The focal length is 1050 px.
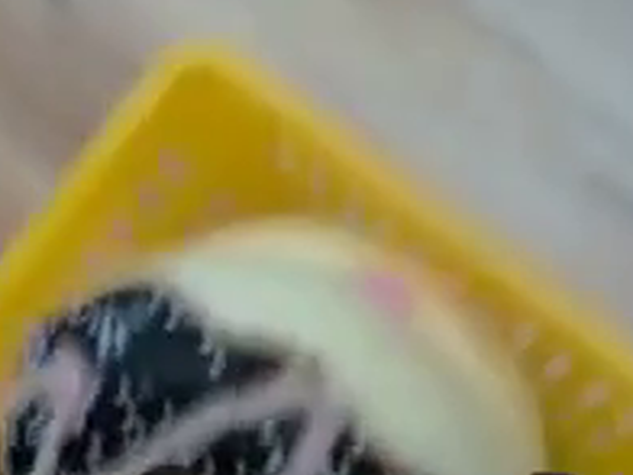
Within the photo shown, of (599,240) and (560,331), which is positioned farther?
(599,240)

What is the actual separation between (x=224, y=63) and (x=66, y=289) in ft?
0.154

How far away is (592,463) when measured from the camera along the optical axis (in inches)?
6.47

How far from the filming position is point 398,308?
14.7cm

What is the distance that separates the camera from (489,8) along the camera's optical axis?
8.73 inches

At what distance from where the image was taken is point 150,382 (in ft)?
0.440

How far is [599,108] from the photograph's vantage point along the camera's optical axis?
0.706ft

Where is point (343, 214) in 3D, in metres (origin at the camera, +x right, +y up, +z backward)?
(0.004, 0.003, -0.167)

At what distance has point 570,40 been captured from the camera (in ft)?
0.716

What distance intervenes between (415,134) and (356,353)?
3.97 inches

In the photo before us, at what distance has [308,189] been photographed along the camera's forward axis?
0.553 ft

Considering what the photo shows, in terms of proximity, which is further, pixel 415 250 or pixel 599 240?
pixel 599 240

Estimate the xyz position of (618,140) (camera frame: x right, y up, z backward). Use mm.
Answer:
(59, 19, -213)

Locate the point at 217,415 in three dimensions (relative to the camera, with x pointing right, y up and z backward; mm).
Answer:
(-12, -22, -128)

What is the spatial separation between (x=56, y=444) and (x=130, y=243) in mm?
46

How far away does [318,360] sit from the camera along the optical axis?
12.6cm

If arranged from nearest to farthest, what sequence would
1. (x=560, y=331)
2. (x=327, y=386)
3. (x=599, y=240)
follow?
(x=327, y=386) → (x=560, y=331) → (x=599, y=240)

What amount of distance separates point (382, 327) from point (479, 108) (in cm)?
9.5

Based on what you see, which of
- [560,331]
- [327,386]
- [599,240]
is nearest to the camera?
[327,386]

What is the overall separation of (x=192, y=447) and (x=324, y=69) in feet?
0.370

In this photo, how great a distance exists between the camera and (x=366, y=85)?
0.223 metres

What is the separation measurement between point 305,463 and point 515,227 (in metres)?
0.103
